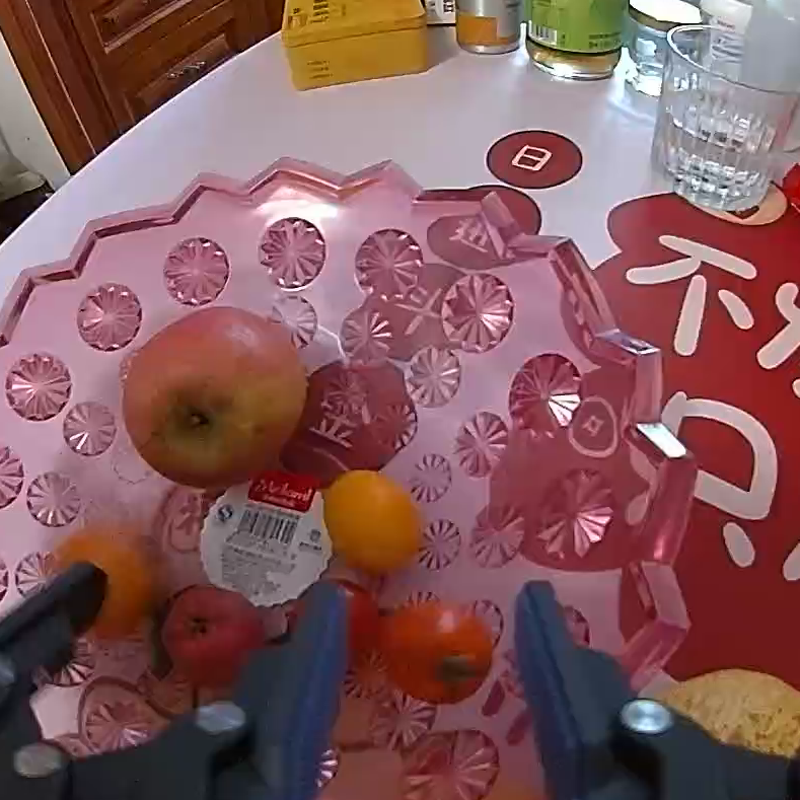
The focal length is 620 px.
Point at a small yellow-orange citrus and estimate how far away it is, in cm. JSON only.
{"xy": [372, 522], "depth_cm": 19.8}
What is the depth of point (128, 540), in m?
0.19
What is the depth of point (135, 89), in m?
1.04
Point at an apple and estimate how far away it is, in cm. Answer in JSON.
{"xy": [215, 395], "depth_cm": 19.5}
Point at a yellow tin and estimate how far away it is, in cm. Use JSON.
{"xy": [354, 25], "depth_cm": 35.8}
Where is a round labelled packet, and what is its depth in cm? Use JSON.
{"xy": [266, 542], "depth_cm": 22.3}
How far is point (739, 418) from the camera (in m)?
0.24
